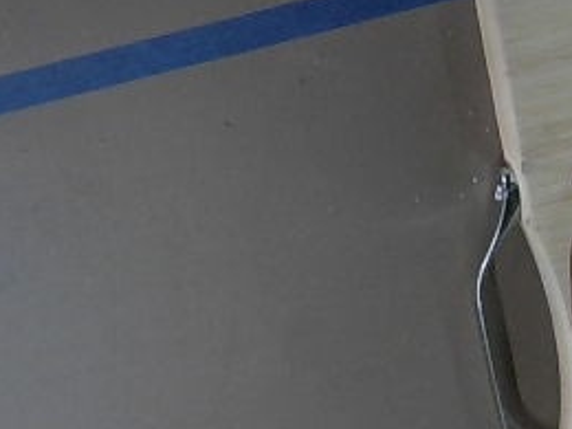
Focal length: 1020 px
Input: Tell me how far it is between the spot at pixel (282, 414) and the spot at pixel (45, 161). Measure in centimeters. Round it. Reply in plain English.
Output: The actual distance between the spot at pixel (282, 414) and the spot at pixel (45, 161) is close to 10 centimeters.
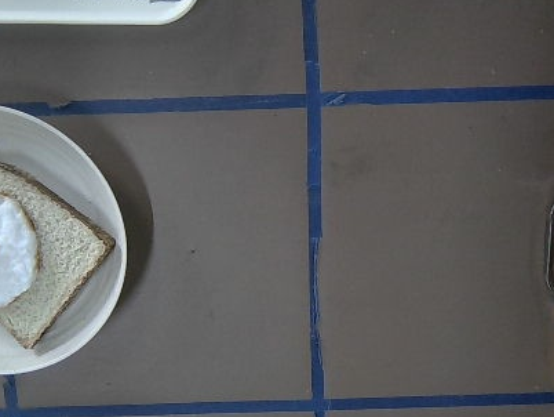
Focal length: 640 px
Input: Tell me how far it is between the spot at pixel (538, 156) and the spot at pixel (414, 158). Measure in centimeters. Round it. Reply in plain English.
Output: The actual distance between the spot at pixel (538, 156) and the spot at pixel (414, 158) is close to 9 centimeters.
